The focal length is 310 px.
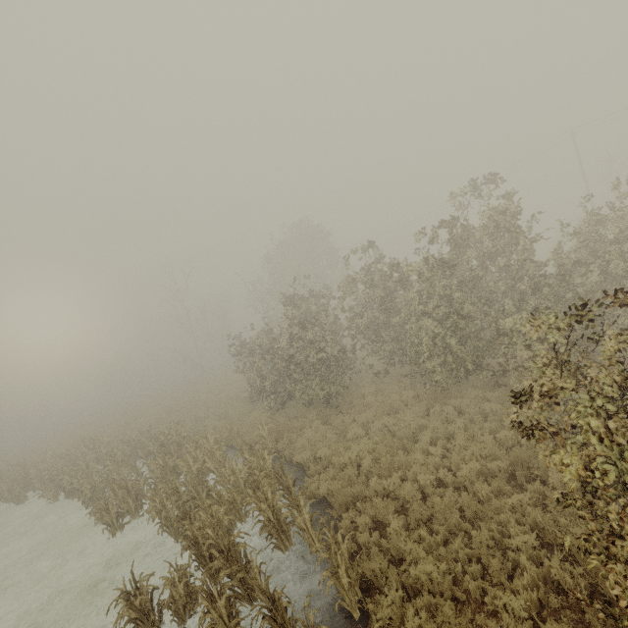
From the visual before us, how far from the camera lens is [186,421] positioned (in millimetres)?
22328

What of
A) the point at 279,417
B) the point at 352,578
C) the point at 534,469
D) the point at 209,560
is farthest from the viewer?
the point at 279,417

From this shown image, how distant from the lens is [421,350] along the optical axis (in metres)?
13.3

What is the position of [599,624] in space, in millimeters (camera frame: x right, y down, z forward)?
(3862, 4207, 4254)

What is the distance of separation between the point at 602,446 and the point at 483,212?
32.8ft

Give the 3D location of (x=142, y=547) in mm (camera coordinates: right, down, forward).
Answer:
(-6024, 8199, 11047)

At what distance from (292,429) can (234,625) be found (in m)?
8.22

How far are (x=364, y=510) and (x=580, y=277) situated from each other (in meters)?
10.3

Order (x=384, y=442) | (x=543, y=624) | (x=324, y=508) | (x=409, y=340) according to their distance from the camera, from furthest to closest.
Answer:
(x=409, y=340) → (x=384, y=442) → (x=324, y=508) → (x=543, y=624)

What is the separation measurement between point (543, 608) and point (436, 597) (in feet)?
5.33

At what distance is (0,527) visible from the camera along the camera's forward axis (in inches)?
700

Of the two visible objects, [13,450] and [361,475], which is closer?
[361,475]

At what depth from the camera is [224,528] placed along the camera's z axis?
8117mm

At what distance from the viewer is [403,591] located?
19.6 feet

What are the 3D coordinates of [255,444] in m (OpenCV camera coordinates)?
(-2.81, 6.26, 15.12)

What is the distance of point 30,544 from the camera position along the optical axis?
14602 mm

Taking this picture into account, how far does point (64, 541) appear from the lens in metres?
13.7

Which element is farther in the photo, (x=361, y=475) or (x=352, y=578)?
(x=361, y=475)

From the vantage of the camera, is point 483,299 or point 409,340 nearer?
point 483,299

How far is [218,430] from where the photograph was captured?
17266 millimetres

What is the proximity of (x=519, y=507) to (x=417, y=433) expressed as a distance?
4490mm
